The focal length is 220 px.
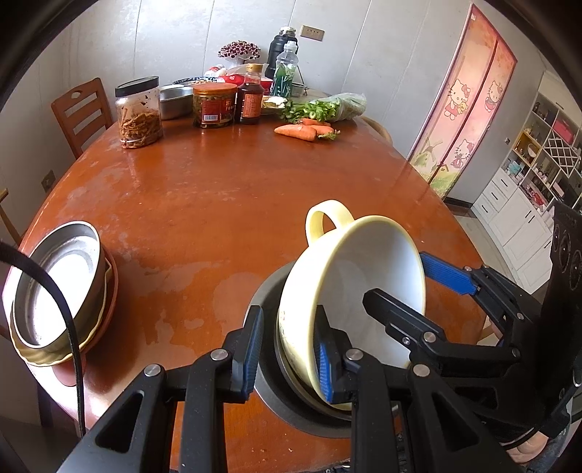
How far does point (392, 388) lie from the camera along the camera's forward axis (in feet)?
0.204

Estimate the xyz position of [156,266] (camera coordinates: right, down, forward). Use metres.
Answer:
(-0.135, 0.013, 0.200)

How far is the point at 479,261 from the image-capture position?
0.333 meters

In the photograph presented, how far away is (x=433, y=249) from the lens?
0.308 meters

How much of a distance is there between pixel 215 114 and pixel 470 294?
518 millimetres

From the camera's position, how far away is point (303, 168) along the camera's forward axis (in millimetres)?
364

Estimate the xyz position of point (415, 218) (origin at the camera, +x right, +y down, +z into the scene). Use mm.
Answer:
(227, -65, 352)

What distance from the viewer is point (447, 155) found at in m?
1.533

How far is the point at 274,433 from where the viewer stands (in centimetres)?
13.2

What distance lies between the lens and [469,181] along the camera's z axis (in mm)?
1885

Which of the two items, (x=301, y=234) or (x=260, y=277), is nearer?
(x=260, y=277)

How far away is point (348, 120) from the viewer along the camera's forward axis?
0.649 m

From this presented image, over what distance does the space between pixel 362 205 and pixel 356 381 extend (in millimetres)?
307

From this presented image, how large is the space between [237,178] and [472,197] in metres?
3.161

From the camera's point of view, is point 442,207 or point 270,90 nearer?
point 442,207

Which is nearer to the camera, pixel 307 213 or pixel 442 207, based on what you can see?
pixel 307 213

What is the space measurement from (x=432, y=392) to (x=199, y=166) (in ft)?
1.241

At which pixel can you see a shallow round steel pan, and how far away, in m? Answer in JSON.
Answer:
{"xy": [269, 397], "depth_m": 0.116}
